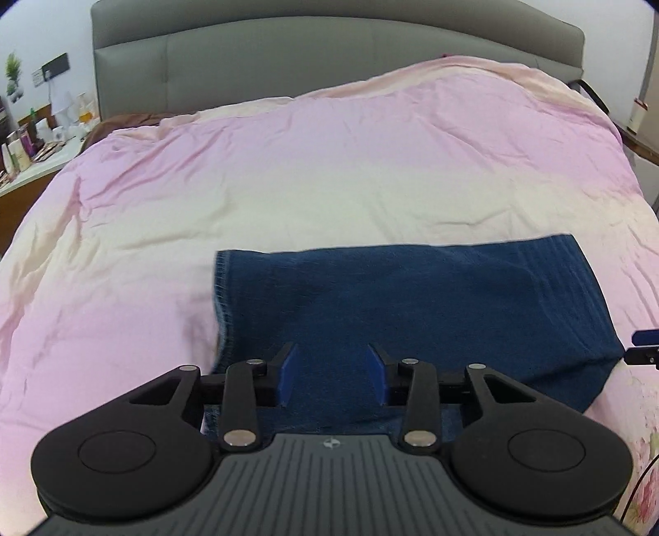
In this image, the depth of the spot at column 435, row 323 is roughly 29.9 centimeters.
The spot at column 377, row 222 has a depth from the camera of 39.8 centimeters.
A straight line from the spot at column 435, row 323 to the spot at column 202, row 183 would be 39.6 centimeters long.
